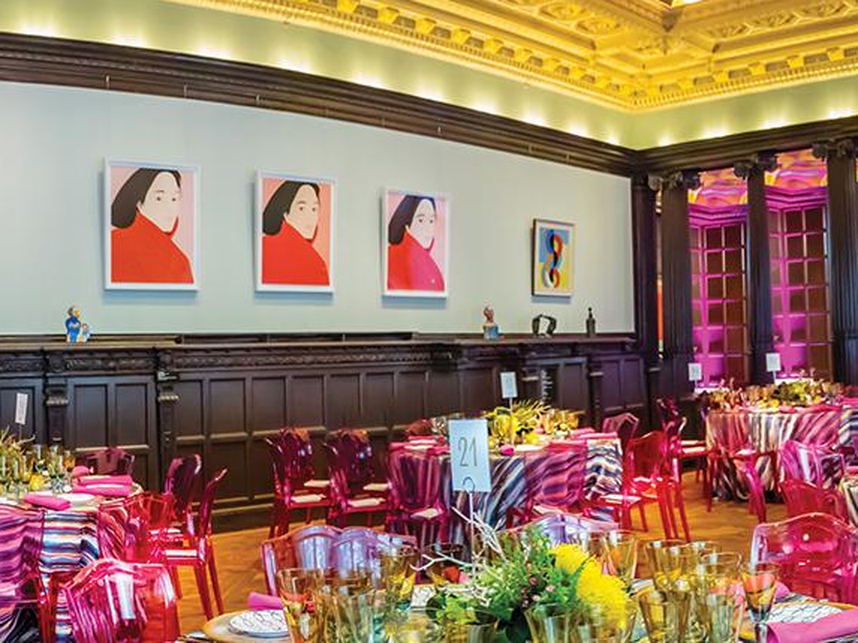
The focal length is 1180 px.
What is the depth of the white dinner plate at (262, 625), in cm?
286.9
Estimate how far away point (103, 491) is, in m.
5.723
